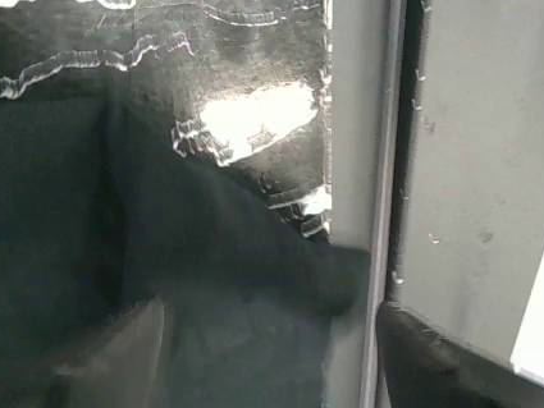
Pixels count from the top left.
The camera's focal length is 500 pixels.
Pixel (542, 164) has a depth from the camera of 0.274 m.
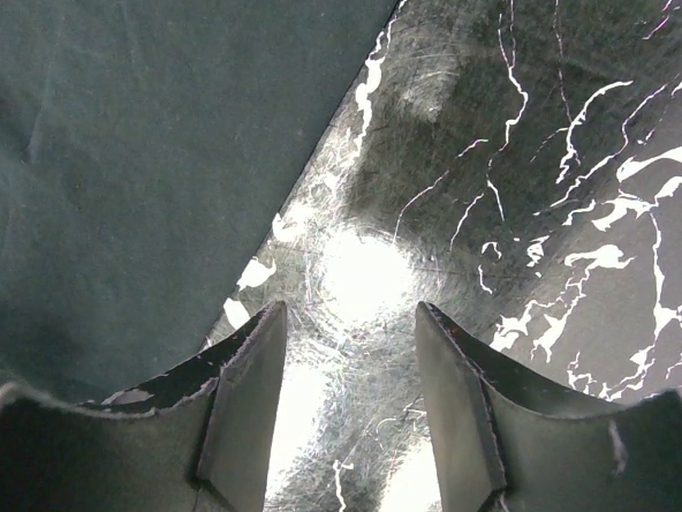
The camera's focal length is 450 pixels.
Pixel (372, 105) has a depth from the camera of 0.176 m.
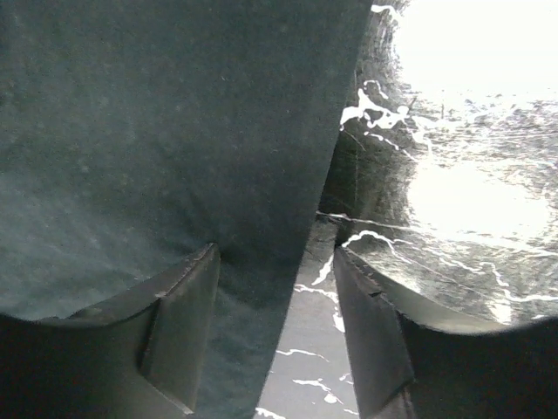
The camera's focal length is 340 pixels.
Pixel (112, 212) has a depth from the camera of 0.151 m.
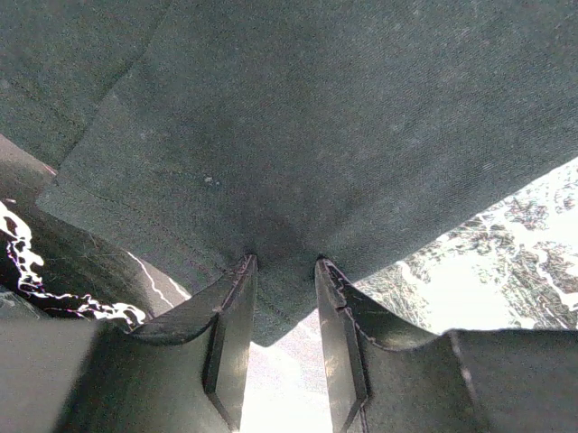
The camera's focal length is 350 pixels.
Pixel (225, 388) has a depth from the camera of 0.094 m.
